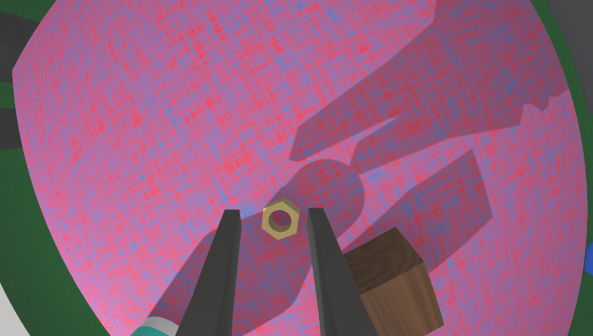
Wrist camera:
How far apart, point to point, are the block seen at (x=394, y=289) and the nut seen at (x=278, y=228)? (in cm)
7.0
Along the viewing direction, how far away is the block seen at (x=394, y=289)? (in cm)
9.4
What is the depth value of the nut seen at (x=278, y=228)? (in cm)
13.6
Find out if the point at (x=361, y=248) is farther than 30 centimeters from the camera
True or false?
false
